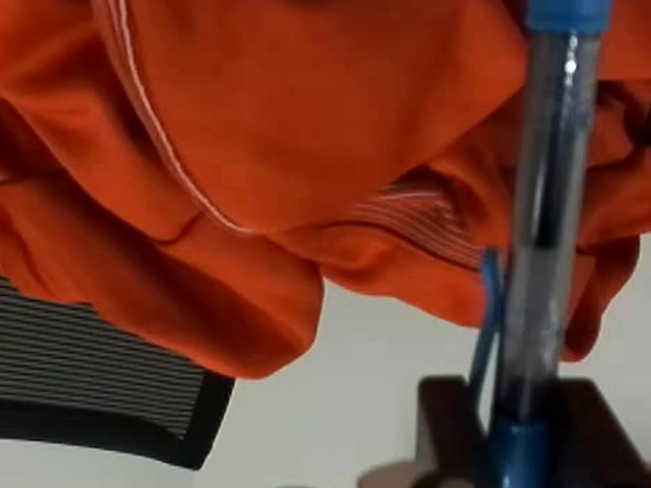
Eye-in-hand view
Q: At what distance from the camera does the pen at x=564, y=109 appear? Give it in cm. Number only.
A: 15
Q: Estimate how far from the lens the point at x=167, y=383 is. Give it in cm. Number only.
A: 107
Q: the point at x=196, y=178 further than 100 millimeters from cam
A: yes
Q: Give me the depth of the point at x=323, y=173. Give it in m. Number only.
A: 0.28
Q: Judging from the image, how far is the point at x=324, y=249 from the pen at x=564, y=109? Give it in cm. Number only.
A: 24
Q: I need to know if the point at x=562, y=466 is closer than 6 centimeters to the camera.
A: no
